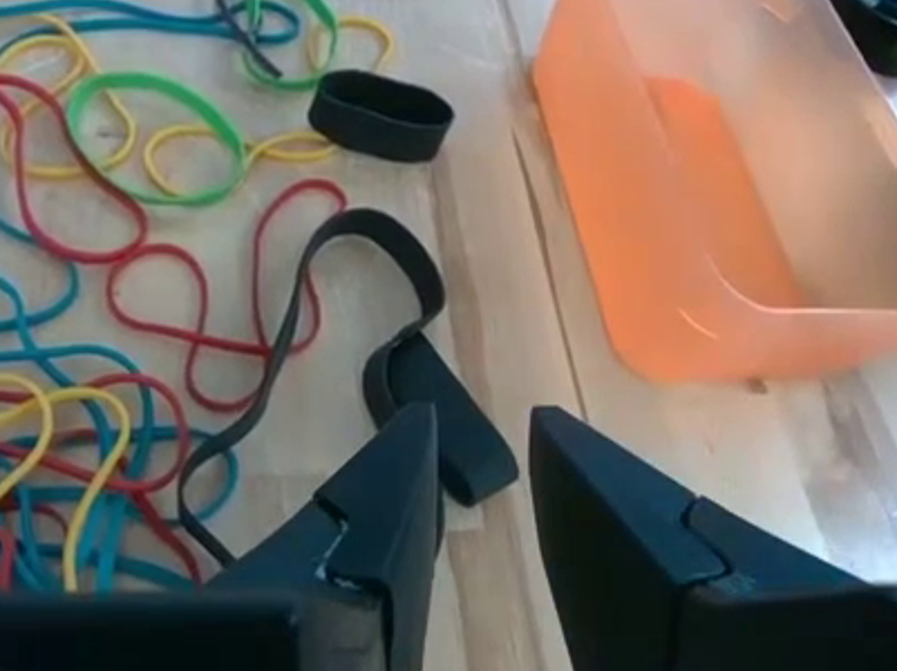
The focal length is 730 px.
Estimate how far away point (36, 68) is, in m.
0.257
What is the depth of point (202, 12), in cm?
29.5
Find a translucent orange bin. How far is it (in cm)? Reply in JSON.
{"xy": [784, 260], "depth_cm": 33.1}
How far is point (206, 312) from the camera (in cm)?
23.1
